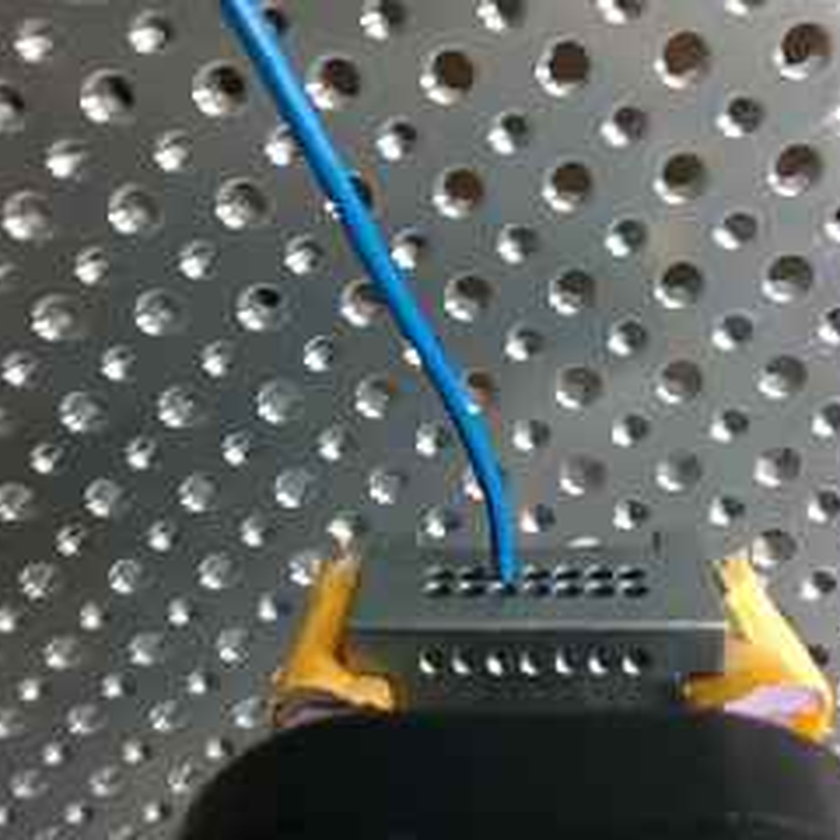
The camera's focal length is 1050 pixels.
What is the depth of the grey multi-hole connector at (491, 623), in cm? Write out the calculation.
True span ≈ 4.1 cm
Edge pixels: (347, 625), (725, 620)
Apparent span = √((725 − 347)² + (625 − 620)²) = 378 px
Distance from the camera = focal length × true span / apparent span = 1050 × 4.1 / 378 = 11.4 cm
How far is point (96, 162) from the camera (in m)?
0.192
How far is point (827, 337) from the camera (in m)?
0.205
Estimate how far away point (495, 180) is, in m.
0.191
